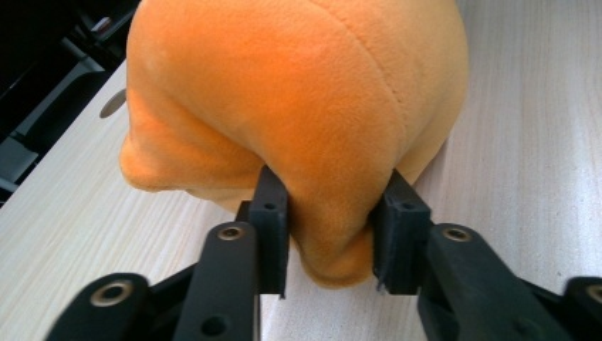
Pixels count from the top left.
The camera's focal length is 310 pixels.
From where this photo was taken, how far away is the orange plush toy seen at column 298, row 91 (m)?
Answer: 0.069
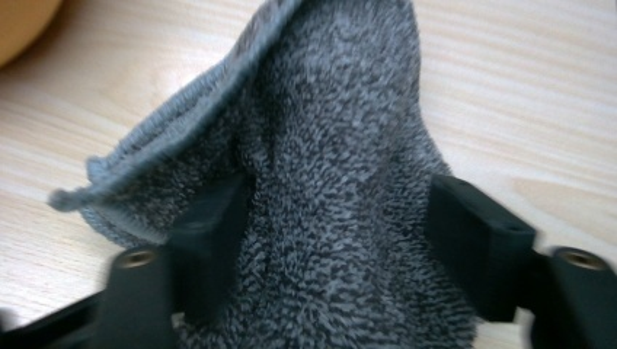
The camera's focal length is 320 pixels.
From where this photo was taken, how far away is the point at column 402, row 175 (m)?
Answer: 0.113
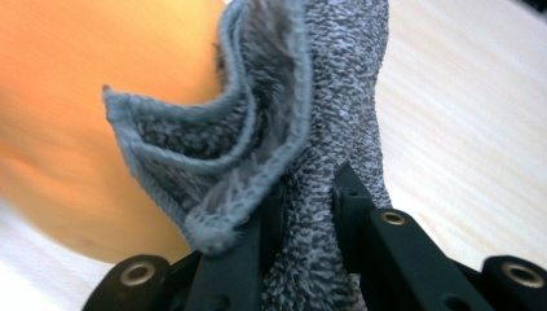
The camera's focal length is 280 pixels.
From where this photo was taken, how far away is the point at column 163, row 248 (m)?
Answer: 0.160
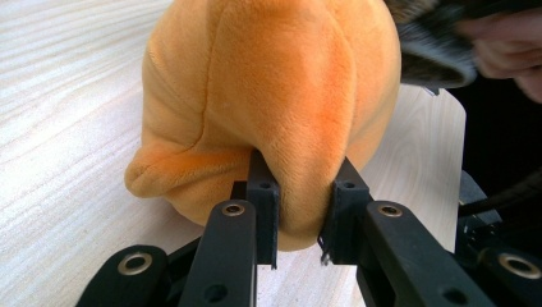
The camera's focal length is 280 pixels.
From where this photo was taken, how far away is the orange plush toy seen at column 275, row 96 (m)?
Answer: 0.076
